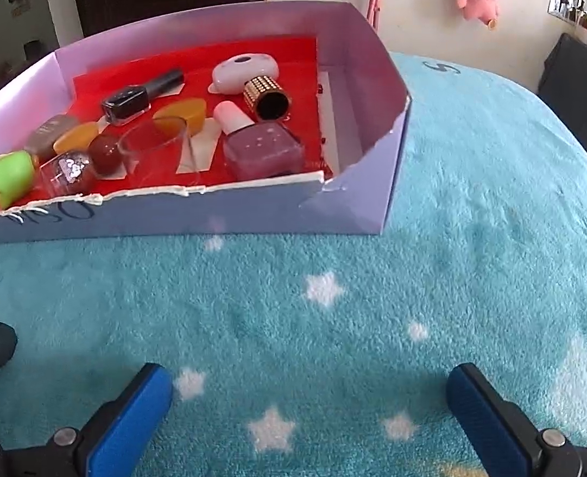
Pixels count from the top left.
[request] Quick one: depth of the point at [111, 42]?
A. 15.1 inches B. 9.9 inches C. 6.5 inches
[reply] B
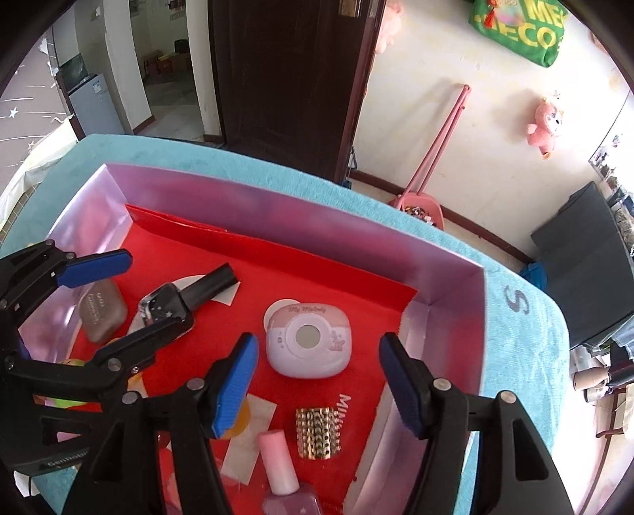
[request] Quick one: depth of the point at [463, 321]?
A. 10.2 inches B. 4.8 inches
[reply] B
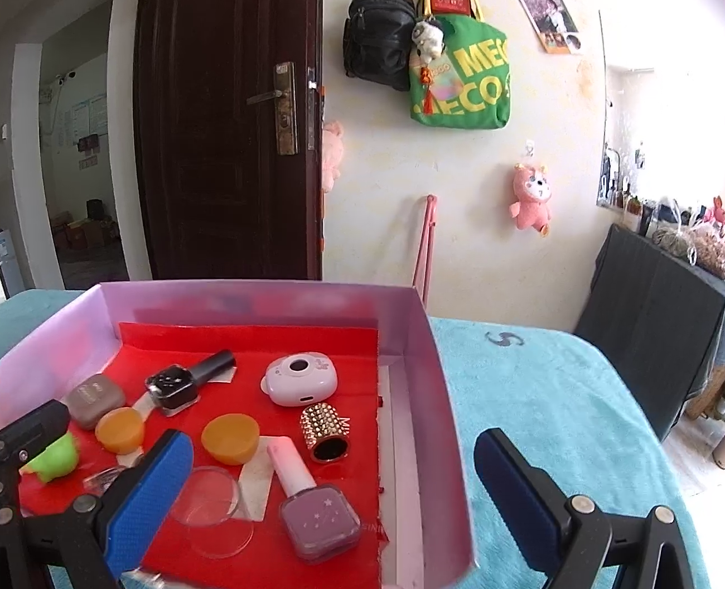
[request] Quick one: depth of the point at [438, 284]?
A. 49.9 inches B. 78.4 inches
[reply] A
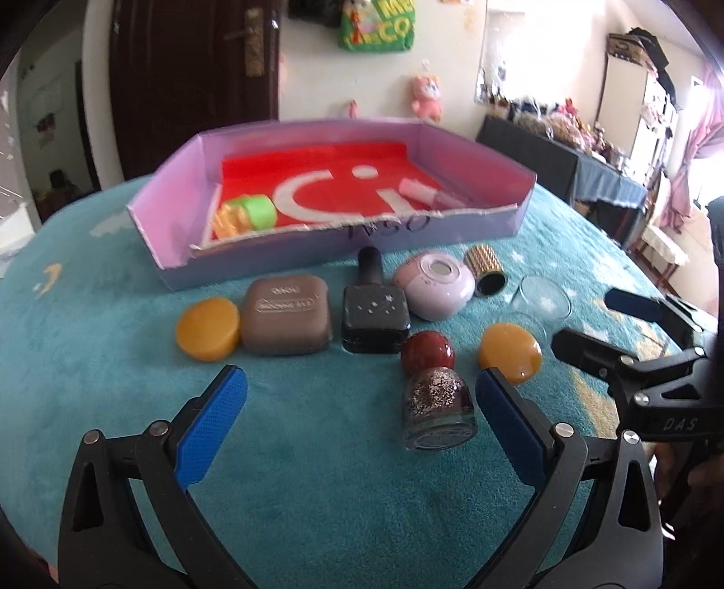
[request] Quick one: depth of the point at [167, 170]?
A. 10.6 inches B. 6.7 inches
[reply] B
